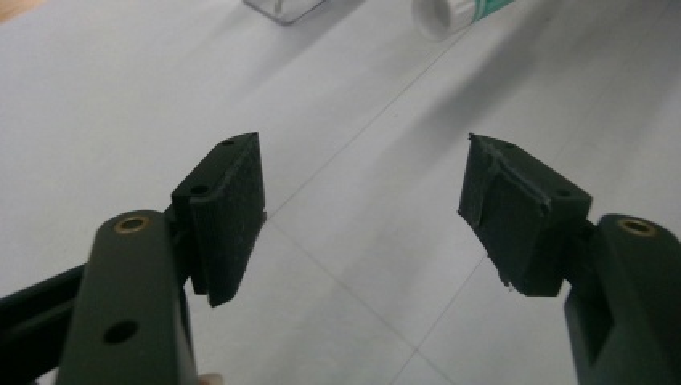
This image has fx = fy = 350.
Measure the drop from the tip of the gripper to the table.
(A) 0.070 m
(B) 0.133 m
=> A
